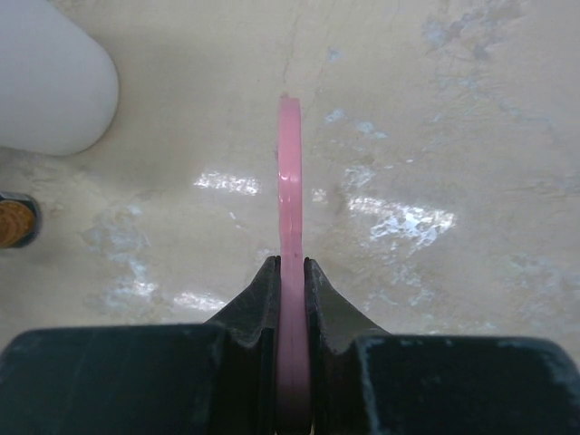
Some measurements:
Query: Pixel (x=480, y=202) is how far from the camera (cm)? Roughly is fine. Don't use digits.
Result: Thirty-seven centimetres.
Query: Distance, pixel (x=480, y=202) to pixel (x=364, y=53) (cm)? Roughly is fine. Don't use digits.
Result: Twenty centimetres.
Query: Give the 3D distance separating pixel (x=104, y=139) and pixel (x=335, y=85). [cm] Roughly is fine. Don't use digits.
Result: Thirty centimetres.
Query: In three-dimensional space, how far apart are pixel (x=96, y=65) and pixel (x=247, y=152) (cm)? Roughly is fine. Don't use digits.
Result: Twenty centimetres.
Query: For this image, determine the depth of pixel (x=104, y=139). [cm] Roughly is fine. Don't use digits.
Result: Forty-five centimetres.
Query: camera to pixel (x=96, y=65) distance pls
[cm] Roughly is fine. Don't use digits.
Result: Forty-one centimetres.
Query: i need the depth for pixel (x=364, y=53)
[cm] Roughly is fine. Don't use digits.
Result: Thirty-nine centimetres.
